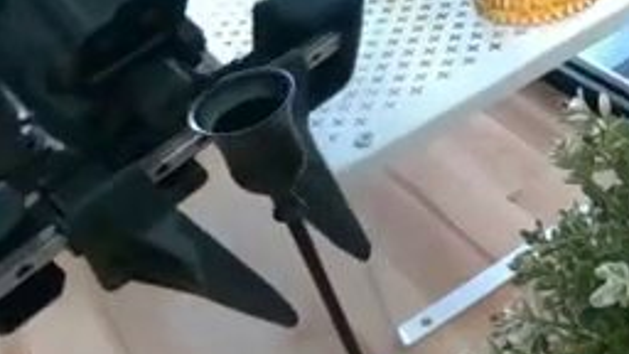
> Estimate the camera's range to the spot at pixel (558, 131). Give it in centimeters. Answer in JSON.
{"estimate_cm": 54.7}
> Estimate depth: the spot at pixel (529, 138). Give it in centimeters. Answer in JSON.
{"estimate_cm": 55.0}
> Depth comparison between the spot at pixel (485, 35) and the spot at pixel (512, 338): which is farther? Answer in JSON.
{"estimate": "spot at pixel (485, 35)"}
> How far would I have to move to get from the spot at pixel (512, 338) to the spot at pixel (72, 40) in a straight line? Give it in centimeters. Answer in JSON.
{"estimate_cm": 16.6}
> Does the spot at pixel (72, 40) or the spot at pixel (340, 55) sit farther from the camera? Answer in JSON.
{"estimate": "spot at pixel (340, 55)"}
